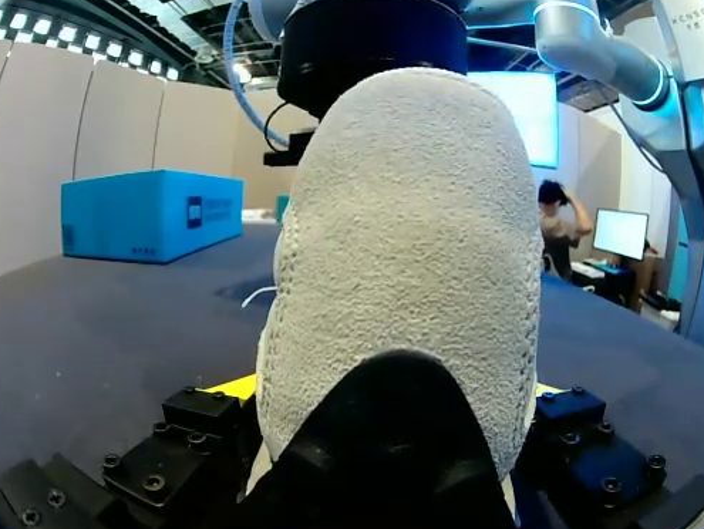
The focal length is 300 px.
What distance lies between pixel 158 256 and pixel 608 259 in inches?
114.30

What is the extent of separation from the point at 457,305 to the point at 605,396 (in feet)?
0.534

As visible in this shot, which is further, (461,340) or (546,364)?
(546,364)

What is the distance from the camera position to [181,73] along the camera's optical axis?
431.3 centimetres

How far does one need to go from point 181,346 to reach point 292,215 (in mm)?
165

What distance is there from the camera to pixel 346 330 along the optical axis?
6.8 centimetres

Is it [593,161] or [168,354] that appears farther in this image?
[593,161]

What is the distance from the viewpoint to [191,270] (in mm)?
375

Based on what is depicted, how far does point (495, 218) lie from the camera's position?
0.068m

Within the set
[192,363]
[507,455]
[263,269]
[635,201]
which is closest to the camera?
[507,455]

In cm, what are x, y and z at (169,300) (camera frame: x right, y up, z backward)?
(-18.6, -3.7, -26.4)

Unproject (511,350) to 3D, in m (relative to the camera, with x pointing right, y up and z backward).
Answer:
(0.038, -0.021, -0.063)

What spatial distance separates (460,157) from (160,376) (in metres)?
0.188

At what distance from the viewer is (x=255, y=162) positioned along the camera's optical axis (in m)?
2.529

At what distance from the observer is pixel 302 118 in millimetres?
2382

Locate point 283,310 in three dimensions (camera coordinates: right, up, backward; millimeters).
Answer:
(-18, -12, -76)

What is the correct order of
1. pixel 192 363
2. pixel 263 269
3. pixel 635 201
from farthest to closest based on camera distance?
1. pixel 635 201
2. pixel 263 269
3. pixel 192 363

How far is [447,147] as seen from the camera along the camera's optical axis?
71mm

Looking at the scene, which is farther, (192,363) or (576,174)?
(576,174)

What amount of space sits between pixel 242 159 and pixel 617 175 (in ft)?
11.952

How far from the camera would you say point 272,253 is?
0.531 metres

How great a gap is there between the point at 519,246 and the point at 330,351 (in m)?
0.054

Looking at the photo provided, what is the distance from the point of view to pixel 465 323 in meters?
0.064
